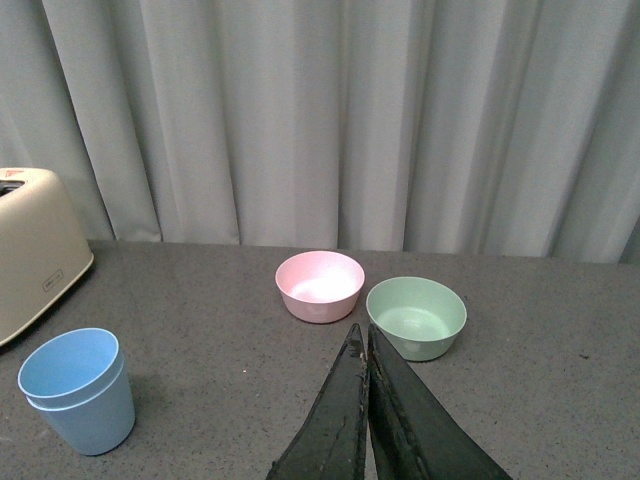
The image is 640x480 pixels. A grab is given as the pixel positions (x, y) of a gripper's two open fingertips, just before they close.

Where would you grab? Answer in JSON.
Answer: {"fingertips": [[21, 411], [131, 357]]}

